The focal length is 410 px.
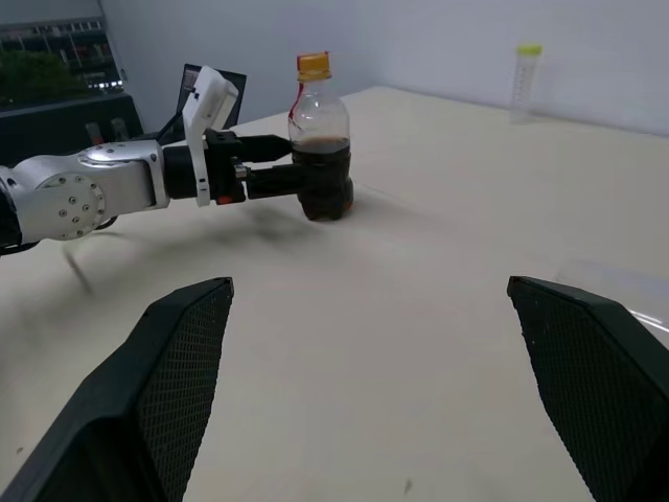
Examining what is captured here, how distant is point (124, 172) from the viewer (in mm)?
337

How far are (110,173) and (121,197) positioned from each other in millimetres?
22

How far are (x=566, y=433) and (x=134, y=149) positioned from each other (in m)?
0.36

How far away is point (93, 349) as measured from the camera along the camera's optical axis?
0.30m

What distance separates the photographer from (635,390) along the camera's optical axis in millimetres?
61

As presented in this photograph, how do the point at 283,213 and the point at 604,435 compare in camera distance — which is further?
the point at 283,213

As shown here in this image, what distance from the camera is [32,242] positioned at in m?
0.31

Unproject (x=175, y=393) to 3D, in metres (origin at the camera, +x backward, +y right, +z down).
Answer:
(-0.067, -0.024, 0.024)

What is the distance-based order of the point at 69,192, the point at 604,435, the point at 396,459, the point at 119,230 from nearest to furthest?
the point at 604,435 → the point at 396,459 → the point at 69,192 → the point at 119,230

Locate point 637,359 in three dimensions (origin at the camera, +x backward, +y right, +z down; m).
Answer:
(-0.062, 0.048, 0.017)

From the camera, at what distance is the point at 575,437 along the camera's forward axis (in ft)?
0.25

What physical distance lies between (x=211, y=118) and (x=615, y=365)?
1.090 feet

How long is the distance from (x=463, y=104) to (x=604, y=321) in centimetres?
77.7

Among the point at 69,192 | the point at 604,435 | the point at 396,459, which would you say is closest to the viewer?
the point at 604,435

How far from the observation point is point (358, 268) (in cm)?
36.0

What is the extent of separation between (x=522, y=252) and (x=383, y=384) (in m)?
0.19

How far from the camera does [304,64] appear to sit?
366mm

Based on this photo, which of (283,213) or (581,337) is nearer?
(581,337)

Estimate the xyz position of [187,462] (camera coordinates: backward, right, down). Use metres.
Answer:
(-0.071, -0.024, 0.037)

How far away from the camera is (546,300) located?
0.281 ft

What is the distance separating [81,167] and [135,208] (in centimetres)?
5.1

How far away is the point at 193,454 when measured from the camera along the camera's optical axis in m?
0.07
